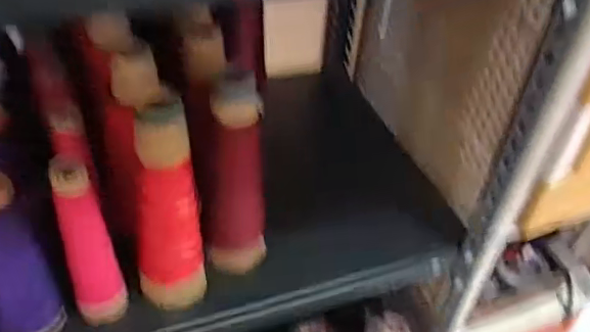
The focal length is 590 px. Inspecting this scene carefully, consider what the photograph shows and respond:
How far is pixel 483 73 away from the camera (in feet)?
2.203

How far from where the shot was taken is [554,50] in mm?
511

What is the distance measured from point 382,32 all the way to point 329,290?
0.374 meters

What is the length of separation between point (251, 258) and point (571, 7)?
0.381 meters

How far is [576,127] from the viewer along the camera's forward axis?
592 millimetres

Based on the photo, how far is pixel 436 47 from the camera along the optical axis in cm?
73.6

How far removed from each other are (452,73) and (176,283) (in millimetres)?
406

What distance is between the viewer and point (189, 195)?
527mm

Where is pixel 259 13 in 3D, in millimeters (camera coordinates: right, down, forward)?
(-44, -188, 739)

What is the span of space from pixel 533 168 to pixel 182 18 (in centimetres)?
39.7

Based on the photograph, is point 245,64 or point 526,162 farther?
point 245,64

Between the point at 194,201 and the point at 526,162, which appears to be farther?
the point at 526,162

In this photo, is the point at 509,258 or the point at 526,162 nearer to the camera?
the point at 526,162

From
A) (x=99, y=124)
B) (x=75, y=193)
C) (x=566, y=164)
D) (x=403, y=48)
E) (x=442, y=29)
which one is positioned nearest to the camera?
(x=75, y=193)

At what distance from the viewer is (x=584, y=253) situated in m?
0.955

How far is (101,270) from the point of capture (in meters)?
0.550

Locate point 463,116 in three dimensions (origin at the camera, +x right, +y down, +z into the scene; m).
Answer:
(0.204, -0.059, 0.718)

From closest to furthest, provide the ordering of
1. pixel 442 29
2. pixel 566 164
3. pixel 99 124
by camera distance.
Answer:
pixel 99 124 < pixel 566 164 < pixel 442 29

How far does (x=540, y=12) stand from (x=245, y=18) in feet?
1.090

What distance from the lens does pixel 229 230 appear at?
61.5cm

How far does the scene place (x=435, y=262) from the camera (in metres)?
0.677

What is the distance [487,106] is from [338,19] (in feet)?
0.959

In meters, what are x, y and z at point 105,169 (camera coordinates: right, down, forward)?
(-0.186, 0.003, 0.586)
